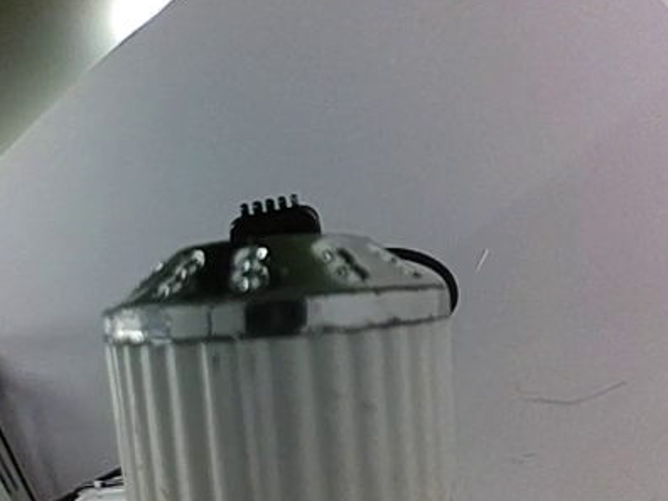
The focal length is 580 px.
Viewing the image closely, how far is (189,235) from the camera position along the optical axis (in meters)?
0.68

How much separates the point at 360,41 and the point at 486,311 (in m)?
0.34

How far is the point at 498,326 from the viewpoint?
1.981 feet

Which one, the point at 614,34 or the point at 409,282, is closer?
the point at 409,282

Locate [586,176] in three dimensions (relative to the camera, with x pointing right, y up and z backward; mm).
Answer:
(277, 82, -596)

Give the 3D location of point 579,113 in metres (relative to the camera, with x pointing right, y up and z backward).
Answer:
(0.276, 0.153, -0.602)

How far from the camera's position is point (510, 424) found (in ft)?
1.94

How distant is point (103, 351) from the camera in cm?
69.8

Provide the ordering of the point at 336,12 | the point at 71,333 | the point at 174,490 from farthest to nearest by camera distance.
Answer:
1. the point at 71,333
2. the point at 336,12
3. the point at 174,490

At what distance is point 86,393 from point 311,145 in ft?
1.41

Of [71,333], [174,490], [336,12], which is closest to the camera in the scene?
[174,490]

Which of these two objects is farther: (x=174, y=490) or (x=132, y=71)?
(x=132, y=71)

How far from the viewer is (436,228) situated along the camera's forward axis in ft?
2.05

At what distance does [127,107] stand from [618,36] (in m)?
0.62

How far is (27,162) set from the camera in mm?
750

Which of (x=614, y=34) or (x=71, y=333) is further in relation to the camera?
(x=71, y=333)

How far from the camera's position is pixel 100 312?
27.71 inches

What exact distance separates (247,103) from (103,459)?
1.618ft

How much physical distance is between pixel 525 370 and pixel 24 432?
2.201ft

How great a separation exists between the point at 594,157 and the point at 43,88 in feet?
3.76

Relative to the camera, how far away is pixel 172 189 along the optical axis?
693 mm

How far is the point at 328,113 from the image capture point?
2.164 ft

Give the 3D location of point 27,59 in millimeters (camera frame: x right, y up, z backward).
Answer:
(-722, 460, -1202)
